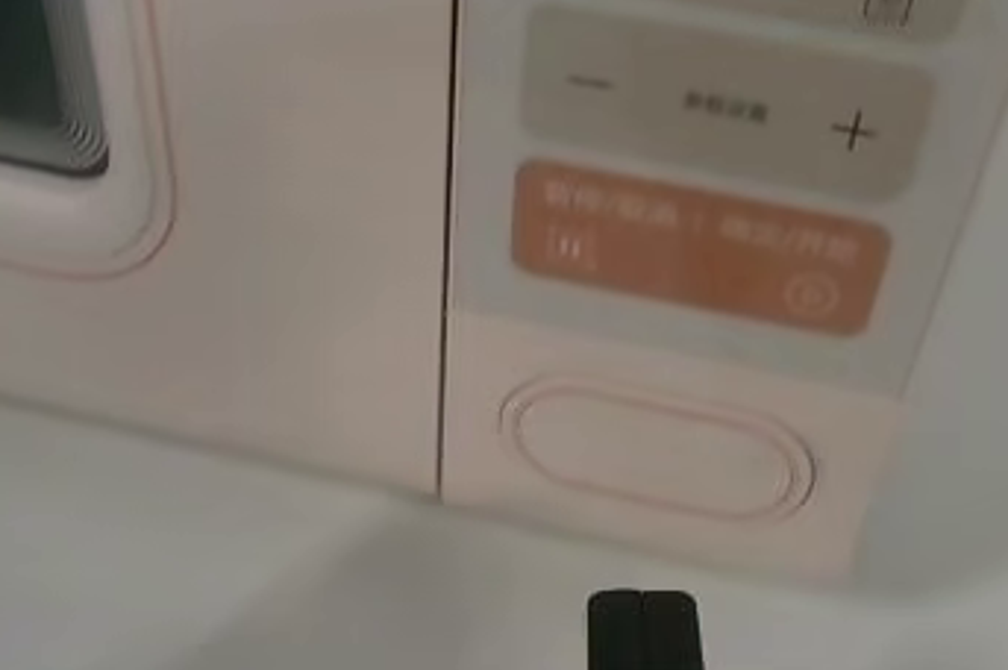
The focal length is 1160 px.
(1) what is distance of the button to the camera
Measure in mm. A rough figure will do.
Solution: approx. 211 millimetres
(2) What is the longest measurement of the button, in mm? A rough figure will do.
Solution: approx. 56 millimetres
